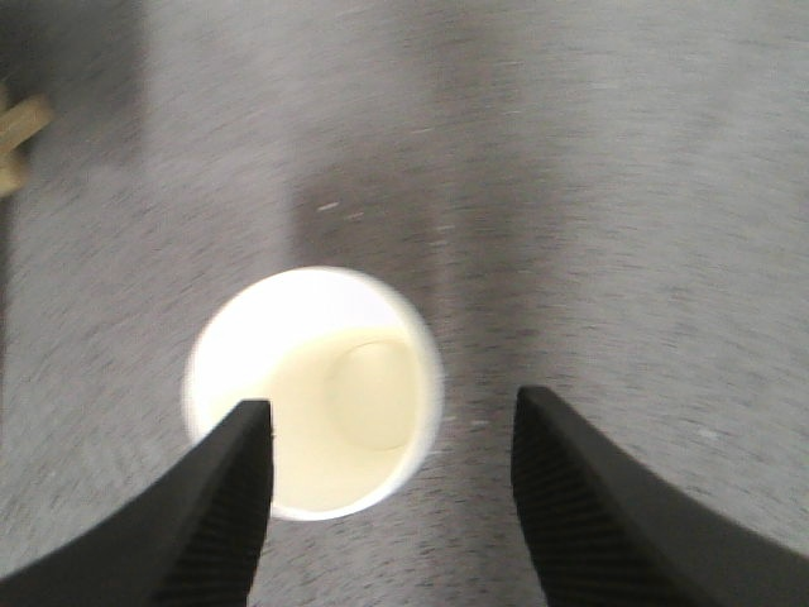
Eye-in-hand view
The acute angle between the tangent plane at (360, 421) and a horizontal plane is 4 degrees.
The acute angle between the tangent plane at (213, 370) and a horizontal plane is 82 degrees.
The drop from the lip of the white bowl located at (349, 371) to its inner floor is 12.1 centimeters.
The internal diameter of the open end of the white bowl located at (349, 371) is 8.5 centimeters.
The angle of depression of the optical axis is 75 degrees.
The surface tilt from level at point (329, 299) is 85 degrees.
